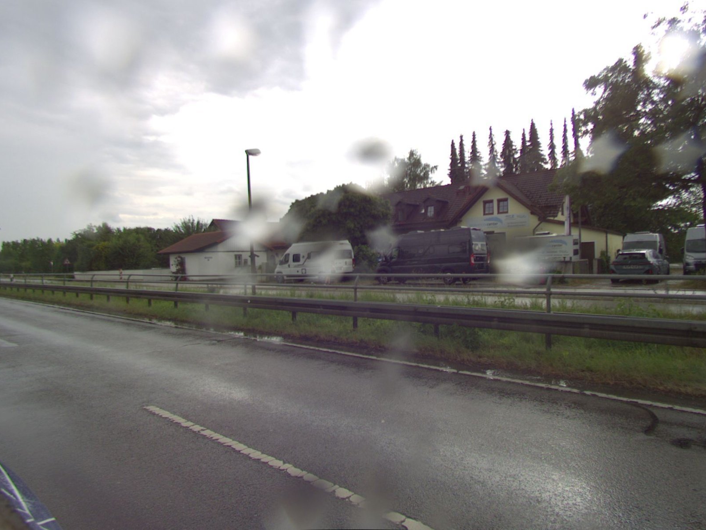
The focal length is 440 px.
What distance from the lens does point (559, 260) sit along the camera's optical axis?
21810mm

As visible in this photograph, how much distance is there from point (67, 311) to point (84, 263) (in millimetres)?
39350

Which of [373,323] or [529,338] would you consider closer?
[529,338]

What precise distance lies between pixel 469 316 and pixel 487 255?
16073 millimetres

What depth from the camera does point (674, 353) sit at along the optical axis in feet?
21.6

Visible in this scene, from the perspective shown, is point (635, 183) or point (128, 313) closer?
point (128, 313)

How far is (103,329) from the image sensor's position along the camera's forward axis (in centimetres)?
1128

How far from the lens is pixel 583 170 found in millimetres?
19553

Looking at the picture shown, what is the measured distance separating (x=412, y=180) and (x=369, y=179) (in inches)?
269

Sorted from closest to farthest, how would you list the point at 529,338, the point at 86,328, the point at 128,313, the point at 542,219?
the point at 529,338, the point at 86,328, the point at 128,313, the point at 542,219

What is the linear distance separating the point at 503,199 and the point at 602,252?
7839 millimetres

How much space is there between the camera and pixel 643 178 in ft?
57.0

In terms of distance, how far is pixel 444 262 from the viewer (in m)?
22.0

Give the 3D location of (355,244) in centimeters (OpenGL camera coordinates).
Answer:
(20, 146, -3147)

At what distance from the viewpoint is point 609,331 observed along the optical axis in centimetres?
588

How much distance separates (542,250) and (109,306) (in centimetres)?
1967

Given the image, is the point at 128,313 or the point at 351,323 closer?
the point at 351,323

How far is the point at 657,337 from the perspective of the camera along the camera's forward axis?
5529mm

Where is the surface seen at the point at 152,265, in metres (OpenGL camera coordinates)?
(-21.93, -0.04, -48.47)

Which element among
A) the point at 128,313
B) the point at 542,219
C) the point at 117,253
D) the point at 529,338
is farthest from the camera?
the point at 117,253

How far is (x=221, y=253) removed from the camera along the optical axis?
41.9 metres

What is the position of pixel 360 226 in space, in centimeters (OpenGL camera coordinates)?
(57, 269, -3149)

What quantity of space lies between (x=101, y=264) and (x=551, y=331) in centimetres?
5288
